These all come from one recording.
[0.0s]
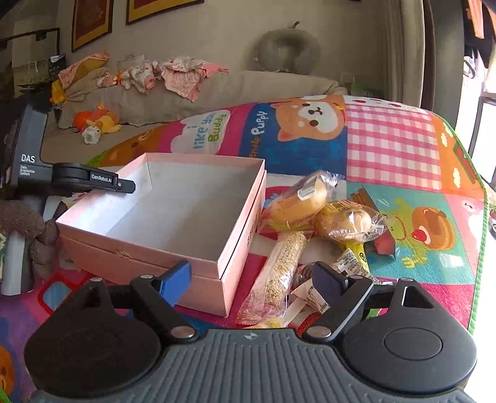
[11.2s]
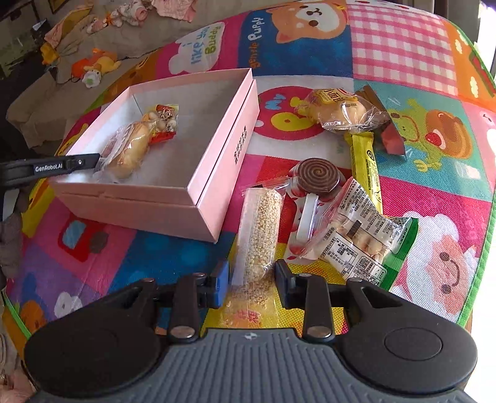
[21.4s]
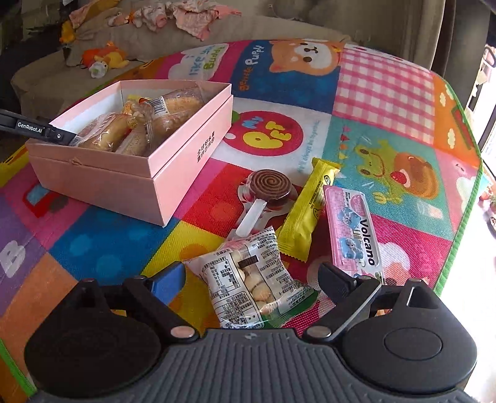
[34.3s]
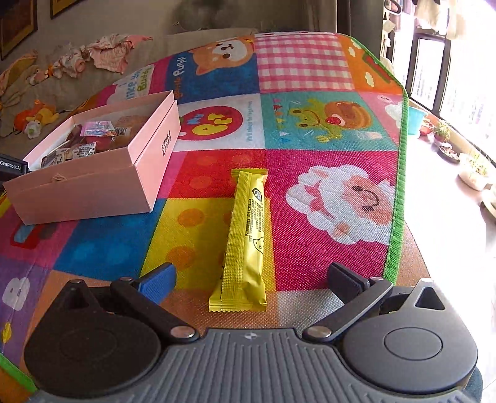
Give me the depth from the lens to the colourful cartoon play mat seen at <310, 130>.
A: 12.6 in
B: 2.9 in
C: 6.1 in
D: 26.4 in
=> A: 12.6 in
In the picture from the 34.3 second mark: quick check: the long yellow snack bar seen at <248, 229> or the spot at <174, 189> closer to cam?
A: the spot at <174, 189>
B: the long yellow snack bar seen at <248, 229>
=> B: the long yellow snack bar seen at <248, 229>
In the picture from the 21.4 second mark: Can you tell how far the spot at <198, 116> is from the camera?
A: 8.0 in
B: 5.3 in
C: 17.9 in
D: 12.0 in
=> A: 8.0 in
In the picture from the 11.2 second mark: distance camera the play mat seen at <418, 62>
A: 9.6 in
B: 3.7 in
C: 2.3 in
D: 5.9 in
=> A: 9.6 in
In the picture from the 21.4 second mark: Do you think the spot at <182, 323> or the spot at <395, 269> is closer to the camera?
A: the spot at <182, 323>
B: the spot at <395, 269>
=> A: the spot at <182, 323>
